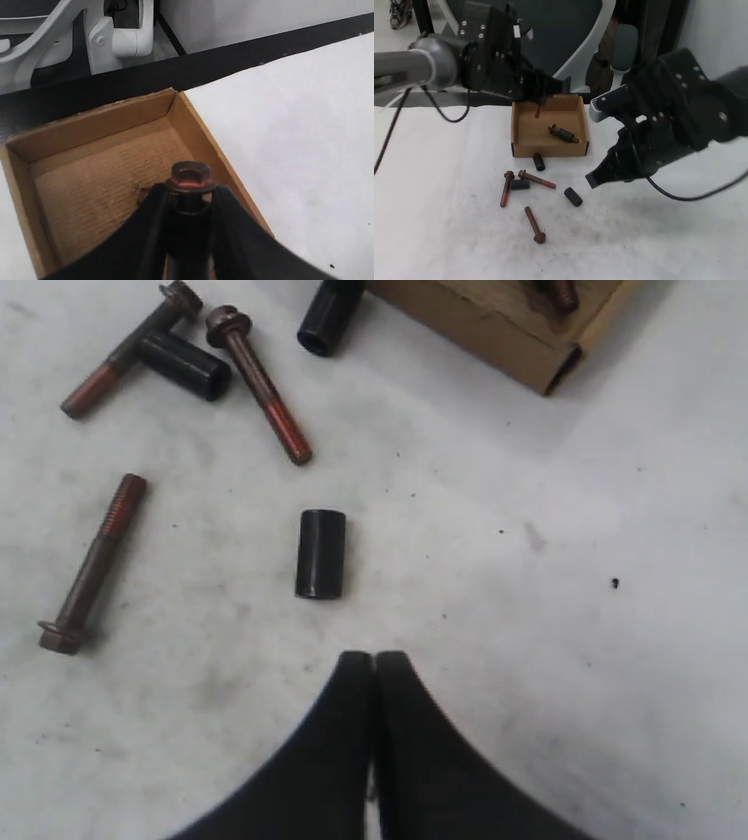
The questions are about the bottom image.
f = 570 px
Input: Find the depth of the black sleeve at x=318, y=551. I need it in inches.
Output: 8.0 in
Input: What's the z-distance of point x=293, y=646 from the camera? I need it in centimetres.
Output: 21.3 cm
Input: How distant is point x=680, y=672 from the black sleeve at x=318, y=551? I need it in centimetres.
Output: 13.5 cm
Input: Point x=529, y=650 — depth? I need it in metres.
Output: 0.209 m
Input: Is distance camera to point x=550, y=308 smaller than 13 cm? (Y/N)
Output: N
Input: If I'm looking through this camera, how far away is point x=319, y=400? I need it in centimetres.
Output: 23.0 cm
